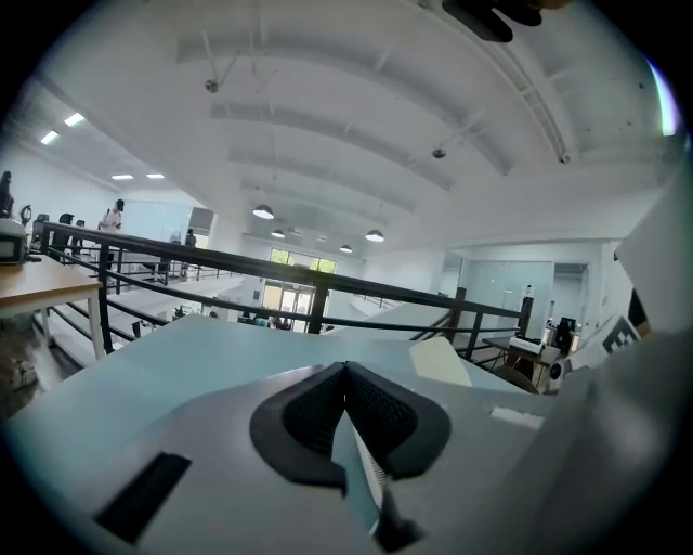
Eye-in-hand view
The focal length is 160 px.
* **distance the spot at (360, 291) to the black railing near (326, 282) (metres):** 0.2
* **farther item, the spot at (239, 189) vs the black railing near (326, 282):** spot at (239, 189)
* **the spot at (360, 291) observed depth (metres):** 0.8
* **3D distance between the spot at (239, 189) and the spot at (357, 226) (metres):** 4.8
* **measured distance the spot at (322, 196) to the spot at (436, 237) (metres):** 3.9
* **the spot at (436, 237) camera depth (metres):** 4.2
